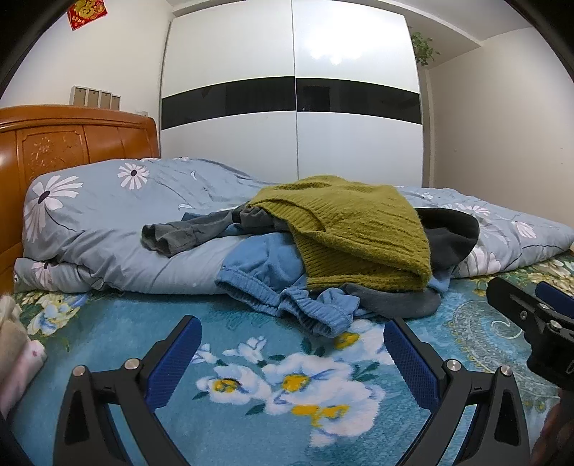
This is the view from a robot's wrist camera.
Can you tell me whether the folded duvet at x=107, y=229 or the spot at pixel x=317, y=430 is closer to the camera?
It looks like the spot at pixel x=317, y=430 is nearer.
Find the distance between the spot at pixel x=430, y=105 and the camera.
Its depth is about 227.1 centimeters.
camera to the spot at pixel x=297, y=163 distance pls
Somewhere near 147.8 centimeters.
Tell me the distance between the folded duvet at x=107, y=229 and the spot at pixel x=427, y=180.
Roughly 374.1 centimeters.
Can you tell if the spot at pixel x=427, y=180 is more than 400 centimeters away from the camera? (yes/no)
no
